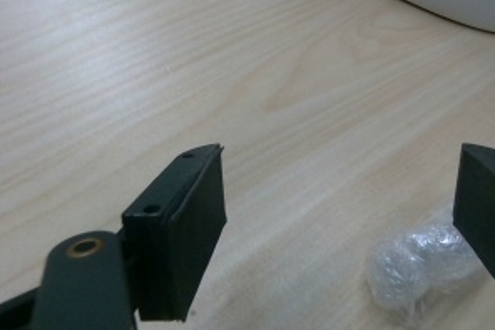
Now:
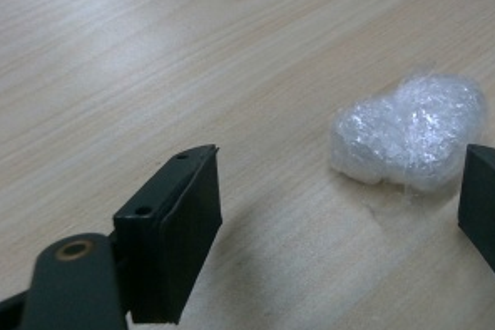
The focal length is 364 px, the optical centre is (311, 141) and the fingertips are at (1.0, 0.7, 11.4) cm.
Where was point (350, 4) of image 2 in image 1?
[382, 124]
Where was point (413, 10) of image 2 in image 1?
[443, 137]
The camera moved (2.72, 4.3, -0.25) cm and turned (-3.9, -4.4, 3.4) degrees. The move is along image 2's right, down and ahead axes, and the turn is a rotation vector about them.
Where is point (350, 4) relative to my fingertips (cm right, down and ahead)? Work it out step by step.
Match in image 1: (382, 124)
Lens distortion: small
Without the rotation = (382, 124) rotated by (3.9, 4.4, -3.4) degrees = (410, 93)
Shift in y = 93 - 4 = 89 px
Pixels from centre = 93 - 141 = -48 px
Depth = (focal length * move down - pixels from centre * move ahead) / shift = (364 * 4.3 - (-48) * (-0.25)) / 89 = (1565.2 - 12) / 89 = 1553.2 / 89 = 17.5 cm
Right of the camera = (x - centre x) * depth / focal length = (350 - 311) * 17.5 / 364 = 1.9 cm
Down from the camera = (y - centre y) * depth / focal length = (4 - 141) * 17.5 / 364 = -6.6 cm
From the fingertips = (right, down, depth) - fingertips = (1.9, -6.6, 17.5) - (1.0, 0.7, 11.4) = (0.9, -7.3, 6.1) cm
Between the fingers? no
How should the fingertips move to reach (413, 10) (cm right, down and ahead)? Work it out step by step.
Match in image 1: (443, 137)
Lens distortion: small
Without the rotation = (443, 137) rotated by (3.9, 4.4, -3.4) degrees = (475, 103)
Shift in y = 103 - 10 = 93 px
Pixels from centre = 103 - 141 = -38 px
Depth = (focal length * move down - pixels from centre * move ahead) / shift = (364 * 4.3 - (-38) * (-0.25)) / 93 = (1565.2 - 9.5) / 93 = 1555.7 / 93 = 16.7 cm
Right of the camera = (x - centre x) * depth / focal length = (413 - 311) * 16.7 / 364 = 4.7 cm
Down from the camera = (y - centre y) * depth / focal length = (10 - 141) * 16.7 / 364 = -6.0 cm
From the fingertips = (right, down, depth) - fingertips = (4.7, -6.0, 16.7) - (1.0, 0.7, 11.4) = (3.7, -6.7, 5.3) cm
Between the fingers? no
